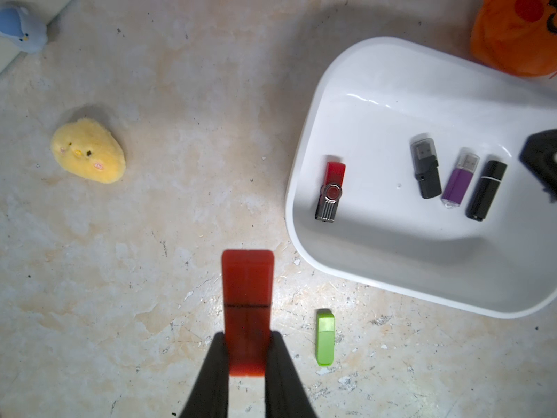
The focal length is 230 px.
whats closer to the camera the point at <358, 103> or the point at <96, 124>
The nearer one is the point at <96, 124>.
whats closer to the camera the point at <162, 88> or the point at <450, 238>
The nearer one is the point at <162, 88>.
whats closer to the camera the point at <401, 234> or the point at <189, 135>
The nearer one is the point at <189, 135>.
